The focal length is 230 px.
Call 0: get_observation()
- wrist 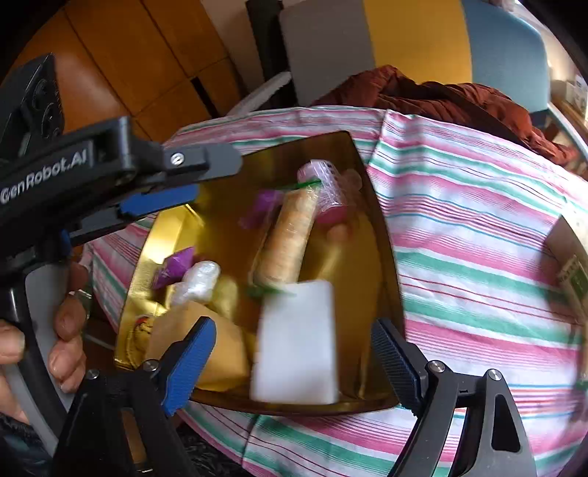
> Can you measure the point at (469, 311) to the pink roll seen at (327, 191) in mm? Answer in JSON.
{"result_mm": 173}
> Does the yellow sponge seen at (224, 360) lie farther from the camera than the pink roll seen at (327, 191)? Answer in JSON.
{"result": false}
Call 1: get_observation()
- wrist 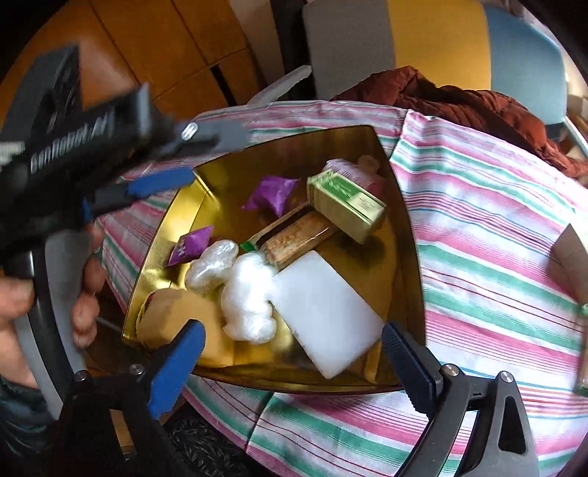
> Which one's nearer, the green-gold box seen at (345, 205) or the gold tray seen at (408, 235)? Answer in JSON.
{"result": "gold tray"}
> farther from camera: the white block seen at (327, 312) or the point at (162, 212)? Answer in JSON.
{"result": "point at (162, 212)"}
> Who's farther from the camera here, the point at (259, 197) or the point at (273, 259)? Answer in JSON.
{"result": "point at (259, 197)"}
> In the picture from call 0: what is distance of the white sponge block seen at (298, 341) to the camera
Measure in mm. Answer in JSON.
{"result_mm": 154}
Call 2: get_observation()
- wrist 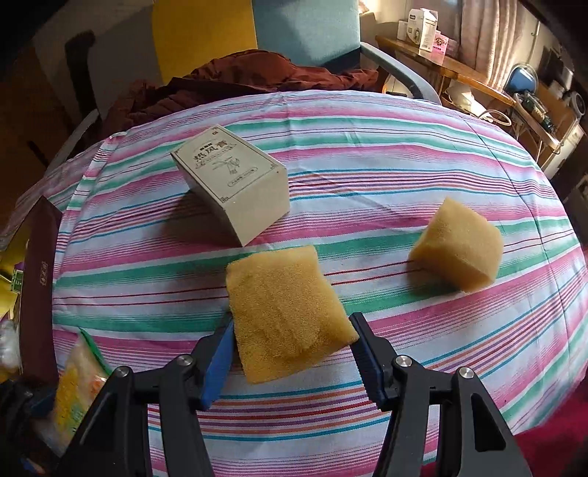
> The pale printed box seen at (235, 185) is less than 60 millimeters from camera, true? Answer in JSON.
{"result": false}
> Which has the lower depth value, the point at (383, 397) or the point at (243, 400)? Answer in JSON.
{"result": "point at (383, 397)"}
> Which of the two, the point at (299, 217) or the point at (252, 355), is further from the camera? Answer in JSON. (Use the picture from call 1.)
{"result": "point at (299, 217)"}
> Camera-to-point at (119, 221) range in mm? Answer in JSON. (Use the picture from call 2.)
{"result_mm": 188}
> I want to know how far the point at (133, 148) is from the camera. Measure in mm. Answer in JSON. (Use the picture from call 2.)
{"result_mm": 251}
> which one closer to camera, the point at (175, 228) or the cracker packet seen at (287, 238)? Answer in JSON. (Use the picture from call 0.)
{"result": "cracker packet seen at (287, 238)"}
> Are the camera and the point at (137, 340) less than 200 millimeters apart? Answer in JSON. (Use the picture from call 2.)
{"result": true}
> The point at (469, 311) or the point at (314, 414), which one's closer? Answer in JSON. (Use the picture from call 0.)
{"result": "point at (314, 414)"}
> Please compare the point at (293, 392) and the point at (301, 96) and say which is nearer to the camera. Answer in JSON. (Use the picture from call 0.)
{"result": "point at (293, 392)"}
